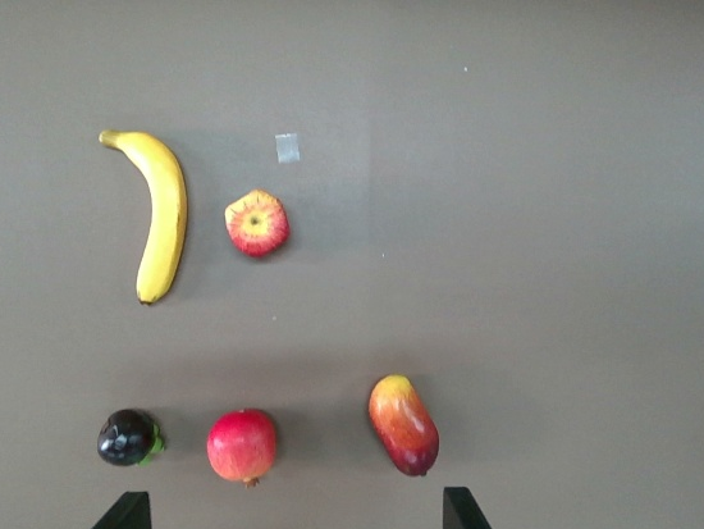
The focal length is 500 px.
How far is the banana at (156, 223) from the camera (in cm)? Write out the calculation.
True size: about 16.4 cm
Endpoints: (135, 132), (171, 282)
Size in the image = sqrt((171 - 135)^2 + (282 - 132)^2) = 154 px
Distance = focal length * true size / size in the image = 500 * 16.4 / 154 = 53.2 cm
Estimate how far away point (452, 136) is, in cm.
55.5
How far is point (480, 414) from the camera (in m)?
0.607
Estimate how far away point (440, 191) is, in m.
0.564
